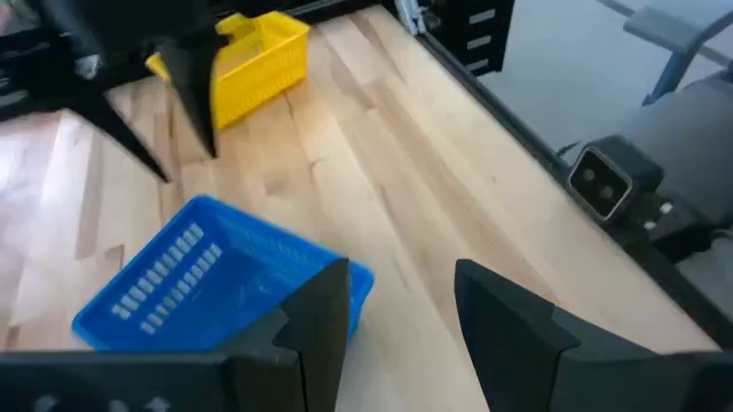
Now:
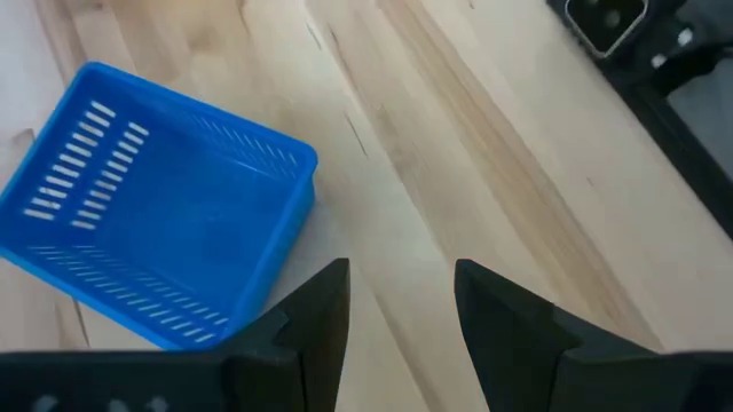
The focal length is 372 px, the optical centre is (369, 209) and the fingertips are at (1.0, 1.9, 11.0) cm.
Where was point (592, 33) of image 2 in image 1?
[593, 201]
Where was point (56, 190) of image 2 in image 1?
[140, 294]
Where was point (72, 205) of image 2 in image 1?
[146, 308]
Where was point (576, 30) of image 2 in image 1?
[580, 198]
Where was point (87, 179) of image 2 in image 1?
[165, 287]
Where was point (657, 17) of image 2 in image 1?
[641, 192]
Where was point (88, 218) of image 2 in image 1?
[154, 321]
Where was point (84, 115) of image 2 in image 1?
[183, 232]
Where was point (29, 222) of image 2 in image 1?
[111, 319]
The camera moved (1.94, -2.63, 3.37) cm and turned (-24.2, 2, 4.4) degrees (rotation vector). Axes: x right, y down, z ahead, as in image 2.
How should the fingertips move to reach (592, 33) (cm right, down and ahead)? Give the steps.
Same point in image 1: (593, 201)
Lens distortion: small, but there's too little parallax to triangulate reliably
Depth ~ 21.6 cm
Right of the camera ~ 13.1 cm
Down from the camera ~ -10.4 cm
From the fingertips = (right, down, depth) - fingertips = (13.1, -10.4, 21.6) - (1.0, 1.9, 11.0) = (12.1, -12.3, 10.6) cm
If I closed now, would that point be between the fingertips? no
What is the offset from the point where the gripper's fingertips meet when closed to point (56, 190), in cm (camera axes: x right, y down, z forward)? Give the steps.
Same point in image 1: (140, 294)
Lens distortion: small
Corrected for the turn = (140, 294) rotated by (24.2, -2, -4.4) degrees = (127, 153)
Shift in x = 127 - 56 = 71 px
Pixels from centre = 127 - 369 = -242 px
Depth = (focal length * move right - pixels from centre * move ahead) / shift = (372 * 1.94 - (-242) * 3.37) / 71 = (721.68 - (-815.54)) / 71 = 1537.22 / 71 = 21.7 cm
Right of the camera ~ -18.5 cm
Down from the camera ~ -1.1 cm
From the fingertips = (right, down, depth) - fingertips = (-18.5, -1.1, 21.7) - (1.0, 1.9, 11.0) = (-19.5, -3.0, 10.7) cm
If I closed now, would that point be between the fingertips? no
